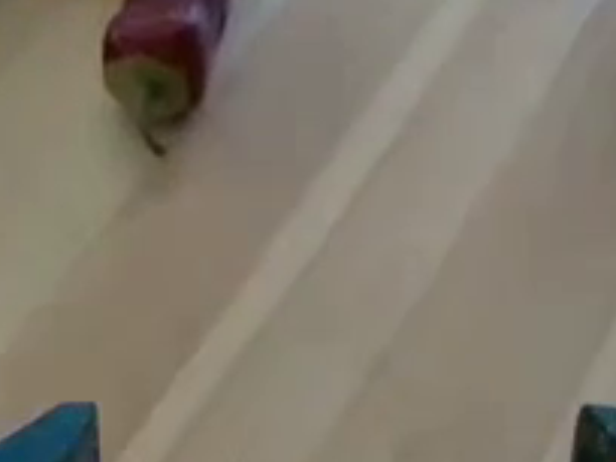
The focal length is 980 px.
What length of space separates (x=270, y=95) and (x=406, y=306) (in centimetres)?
8.6

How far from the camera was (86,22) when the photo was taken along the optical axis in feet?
1.103

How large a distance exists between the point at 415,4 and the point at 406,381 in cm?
13.4

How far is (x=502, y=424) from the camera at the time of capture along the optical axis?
250 mm

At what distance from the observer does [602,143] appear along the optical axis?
0.960 feet

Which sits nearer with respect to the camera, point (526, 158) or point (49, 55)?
point (526, 158)

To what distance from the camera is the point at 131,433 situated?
25.6 centimetres

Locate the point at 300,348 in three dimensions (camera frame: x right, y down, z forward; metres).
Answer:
(-0.002, 0.032, 0.266)

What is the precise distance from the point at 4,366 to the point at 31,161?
0.233ft

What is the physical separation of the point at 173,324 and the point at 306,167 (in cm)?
6.3

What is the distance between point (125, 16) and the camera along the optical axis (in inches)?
11.50

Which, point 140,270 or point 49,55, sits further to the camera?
point 49,55

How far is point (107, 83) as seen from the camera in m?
0.299

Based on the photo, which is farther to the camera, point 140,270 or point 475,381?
point 140,270

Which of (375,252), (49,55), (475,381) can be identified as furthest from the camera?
(49,55)

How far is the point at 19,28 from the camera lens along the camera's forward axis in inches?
13.30

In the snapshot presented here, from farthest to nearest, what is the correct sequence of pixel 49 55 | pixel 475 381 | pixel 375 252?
pixel 49 55 → pixel 375 252 → pixel 475 381

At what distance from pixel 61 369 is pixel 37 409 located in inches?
0.50

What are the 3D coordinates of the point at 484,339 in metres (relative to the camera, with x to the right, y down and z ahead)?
(0.047, 0.029, 0.262)

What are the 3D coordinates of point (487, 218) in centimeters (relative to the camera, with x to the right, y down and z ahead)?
(5.1, -0.3, 28.2)

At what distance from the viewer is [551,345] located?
260 mm

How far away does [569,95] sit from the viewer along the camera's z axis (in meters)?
0.303

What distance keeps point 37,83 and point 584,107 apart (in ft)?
0.573
